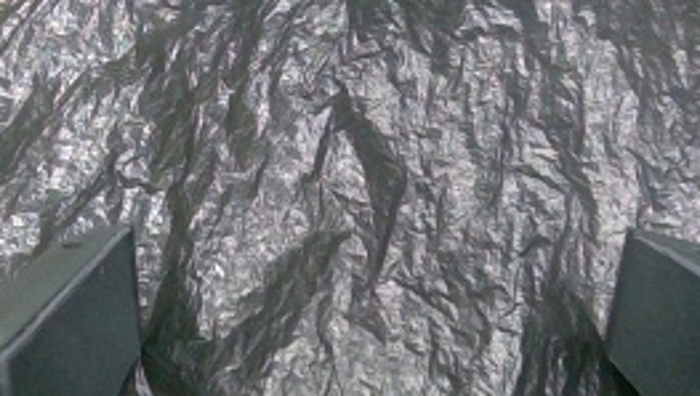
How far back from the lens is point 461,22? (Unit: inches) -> 6.1 inches
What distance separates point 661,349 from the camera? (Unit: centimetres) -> 8.1 centimetres
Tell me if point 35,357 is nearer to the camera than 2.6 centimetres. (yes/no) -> No
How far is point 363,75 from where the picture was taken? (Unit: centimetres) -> 14.3 centimetres
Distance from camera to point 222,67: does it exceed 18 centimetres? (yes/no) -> No
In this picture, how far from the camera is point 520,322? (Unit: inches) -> 4.5 inches
